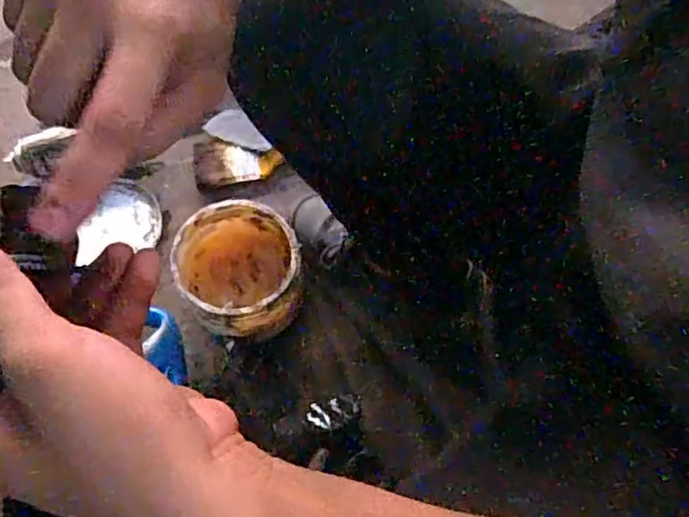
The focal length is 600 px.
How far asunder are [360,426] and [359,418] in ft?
0.04

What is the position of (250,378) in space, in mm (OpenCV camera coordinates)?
(-121, 154, 774)

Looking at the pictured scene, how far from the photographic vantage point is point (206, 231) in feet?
2.63

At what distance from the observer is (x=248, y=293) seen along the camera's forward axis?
2.678 ft

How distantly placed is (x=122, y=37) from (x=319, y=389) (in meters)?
0.62

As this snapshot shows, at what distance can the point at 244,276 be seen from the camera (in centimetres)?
82.8

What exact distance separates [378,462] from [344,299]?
0.21 meters

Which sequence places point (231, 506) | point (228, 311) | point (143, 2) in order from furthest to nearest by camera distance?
point (228, 311), point (143, 2), point (231, 506)

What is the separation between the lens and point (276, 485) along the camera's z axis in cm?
21.2

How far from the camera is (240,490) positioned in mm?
196

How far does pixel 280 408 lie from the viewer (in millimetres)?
770

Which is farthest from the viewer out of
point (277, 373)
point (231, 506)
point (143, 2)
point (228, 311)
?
point (277, 373)

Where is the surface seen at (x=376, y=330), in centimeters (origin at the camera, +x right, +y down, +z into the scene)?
(4.3, 9.7, 80.5)

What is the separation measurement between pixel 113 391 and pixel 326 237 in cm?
62.5

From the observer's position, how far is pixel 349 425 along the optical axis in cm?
77.1

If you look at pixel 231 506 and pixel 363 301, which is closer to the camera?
pixel 231 506

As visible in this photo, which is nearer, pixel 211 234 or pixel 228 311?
pixel 228 311

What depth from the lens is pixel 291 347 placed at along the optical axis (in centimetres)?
79.1

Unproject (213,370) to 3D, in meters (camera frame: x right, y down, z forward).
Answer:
(-0.166, 0.143, 0.766)

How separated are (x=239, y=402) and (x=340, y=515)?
22.43 inches

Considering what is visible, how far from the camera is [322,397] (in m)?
0.78

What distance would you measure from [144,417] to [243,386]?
1.947 ft

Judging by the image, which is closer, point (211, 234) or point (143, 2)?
point (143, 2)
